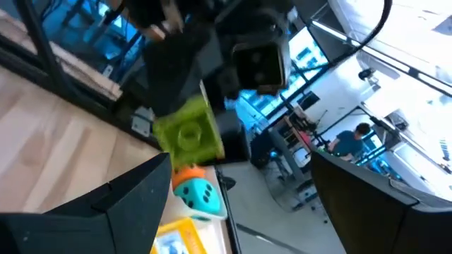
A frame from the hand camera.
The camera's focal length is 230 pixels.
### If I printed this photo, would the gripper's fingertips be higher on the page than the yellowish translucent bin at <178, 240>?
yes

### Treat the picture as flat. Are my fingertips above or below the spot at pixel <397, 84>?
below

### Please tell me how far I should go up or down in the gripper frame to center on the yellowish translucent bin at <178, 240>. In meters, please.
down by 0.29 m

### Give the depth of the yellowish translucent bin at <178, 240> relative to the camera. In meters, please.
0.43 m

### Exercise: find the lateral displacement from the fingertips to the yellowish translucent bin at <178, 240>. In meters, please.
left by 0.10 m

